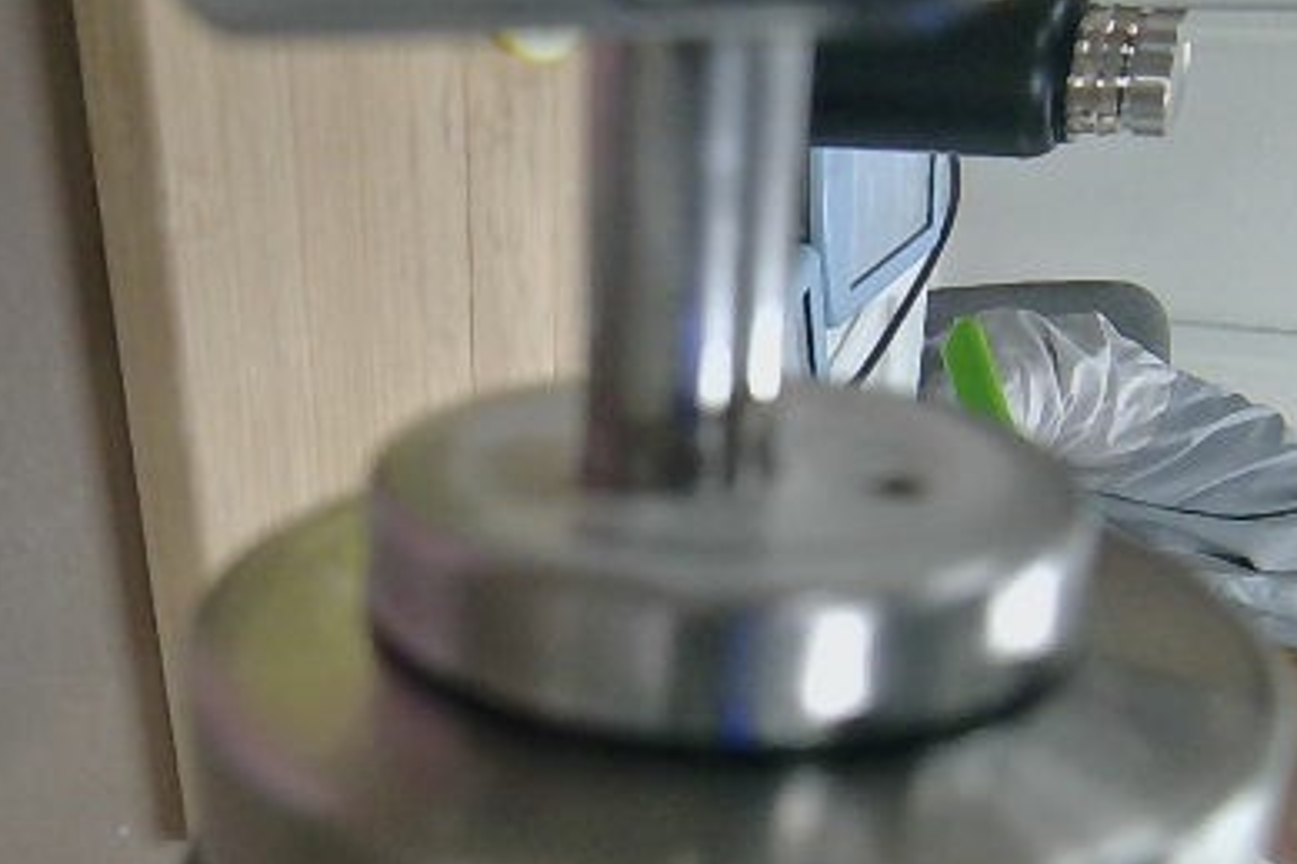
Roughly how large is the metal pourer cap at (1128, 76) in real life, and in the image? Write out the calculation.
True size ≈ 4.7 cm
Edges: (1128, 8), (1128, 131)
Size in pixels = 131 − 8 = 123 px
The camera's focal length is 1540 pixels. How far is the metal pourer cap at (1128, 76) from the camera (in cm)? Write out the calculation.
Distance from the camera = focal length × true size / size in pixels = 1540 × 4.7 / 123 = 58.8 cm
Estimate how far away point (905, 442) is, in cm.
22.1
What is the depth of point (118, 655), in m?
0.325
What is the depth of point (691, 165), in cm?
15.3
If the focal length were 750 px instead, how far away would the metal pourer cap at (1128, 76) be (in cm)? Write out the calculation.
Distance from the camera = focal length × true size / size in pixels = 750 × 4.7 / 123 = 28.7 cm
